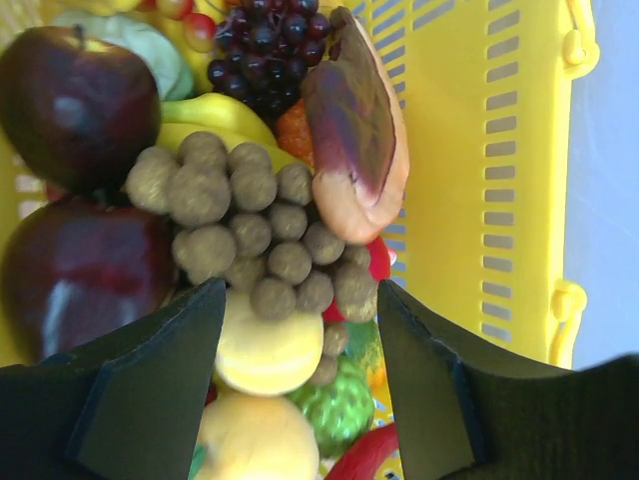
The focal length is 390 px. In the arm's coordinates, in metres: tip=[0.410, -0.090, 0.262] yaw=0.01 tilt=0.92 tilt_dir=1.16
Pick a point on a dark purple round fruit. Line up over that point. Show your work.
Dark purple round fruit: at (294, 29)
Going straight down, the gripper lands at: (259, 273)
Offset right in the image ≈ 0.048 m
Offset up in the image ≈ 0.153 m
Image right, in the arm's axes = (cos(yaw), sin(yaw)) = (cos(0.01), sin(0.01)) = (1.000, 0.010)
Image up, in the arm's axes = (-sin(yaw), cos(yaw)) = (-0.010, 1.000)
Move = offset right × image right + offset up × image up = 0.048 × (1.000, 0.010) + 0.153 × (-0.010, 1.000) = (0.046, 0.153) m
Goal = tip + move = (0.410, -0.090) + (0.046, 0.153) = (0.456, 0.063) m
Length of the move = √(0.046² + 0.153²) = 0.160 m
Already lined up (within 0.02 m)? 0.160 ≥ 0.02, so no
